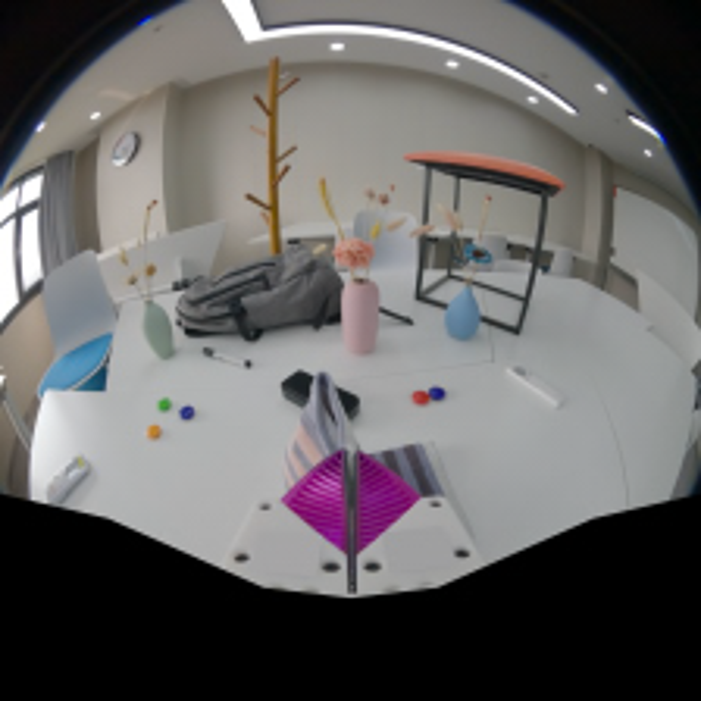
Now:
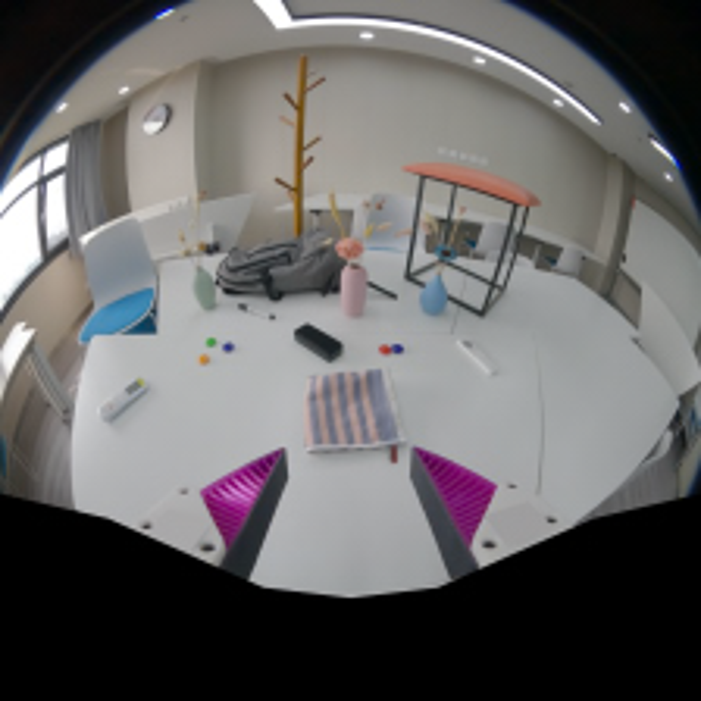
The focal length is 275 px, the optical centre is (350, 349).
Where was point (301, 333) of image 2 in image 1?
[292, 385]
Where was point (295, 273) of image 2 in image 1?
[276, 301]
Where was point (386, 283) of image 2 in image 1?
[394, 306]
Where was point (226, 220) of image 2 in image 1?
[196, 253]
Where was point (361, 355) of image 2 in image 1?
[387, 410]
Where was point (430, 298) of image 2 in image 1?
[458, 319]
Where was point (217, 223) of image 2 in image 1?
[185, 257]
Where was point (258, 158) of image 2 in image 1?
[229, 187]
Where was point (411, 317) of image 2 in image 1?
[439, 346]
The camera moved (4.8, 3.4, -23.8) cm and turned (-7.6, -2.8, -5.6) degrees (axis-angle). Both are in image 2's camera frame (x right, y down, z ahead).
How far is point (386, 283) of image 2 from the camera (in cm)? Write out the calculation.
Match in image 1: (394, 306)
Lens distortion: small
Without the rotation = (394, 306) rotated by (7.6, 2.8, 5.6) degrees = (415, 272)
Parallax in x = 415 - 386 = 29 px
Pixels from centre = 415 - 350 = 65 px
Depth = (focal length × move right - pixels from centre × move ahead) / parallax = (275 × 4.8 - 65 × (-23.8)) / 29 = (1320 - (-1547)) / 29 = 2867 / 29 = 98.9 cm
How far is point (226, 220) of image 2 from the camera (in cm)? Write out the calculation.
Match in image 1: (196, 253)
Lens distortion: too large to triangulate
Depth by eye ≈ 147.4 cm
